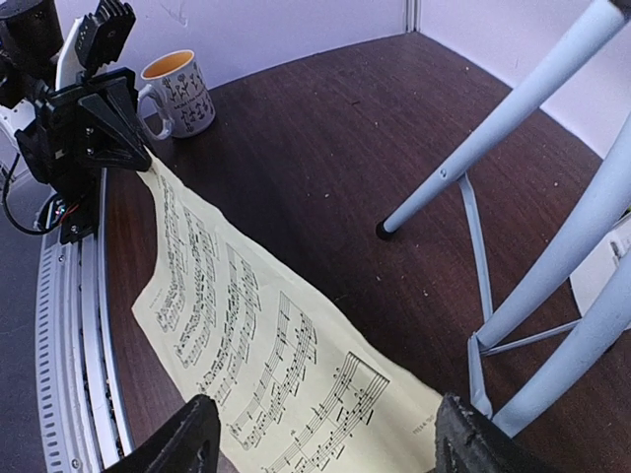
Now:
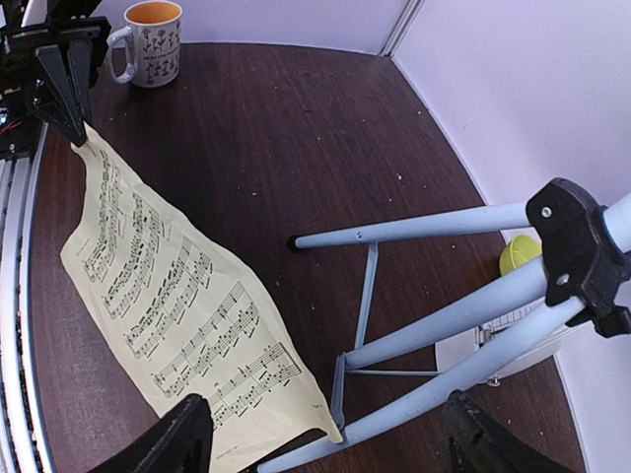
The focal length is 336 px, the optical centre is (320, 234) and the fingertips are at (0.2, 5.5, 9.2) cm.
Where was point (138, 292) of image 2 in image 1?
[208, 334]
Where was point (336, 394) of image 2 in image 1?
[476, 384]
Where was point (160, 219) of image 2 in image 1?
[206, 230]
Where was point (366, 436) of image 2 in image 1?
[521, 424]
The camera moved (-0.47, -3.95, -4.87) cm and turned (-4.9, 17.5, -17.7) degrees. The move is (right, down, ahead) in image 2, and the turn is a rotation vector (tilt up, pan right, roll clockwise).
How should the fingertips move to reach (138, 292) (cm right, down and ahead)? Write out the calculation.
In image 1: (208, 334)
Lens distortion: too large to triangulate
Depth ~ 28.1 cm
Right of the camera ~ -17.1 cm
Down from the camera ~ 5.4 cm
Offset = (right, down, depth) - fingertips = (-17.1, 5.4, 28.1) - (0.2, 5.5, 9.2) = (-17.3, -0.1, 18.9) cm
Would the fingertips close on that exact spot? no
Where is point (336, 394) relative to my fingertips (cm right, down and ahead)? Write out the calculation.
In image 1: (476, 384)
Lens distortion: too large to triangulate
Depth ~ 24.0 cm
Right of the camera ~ 1.3 cm
Down from the camera ~ 12.5 cm
Offset = (right, down, depth) - fingertips = (1.3, 12.5, 24.0) - (0.2, 5.5, 9.2) = (1.1, 7.0, 14.8) cm
Would the fingertips close on that exact spot? no
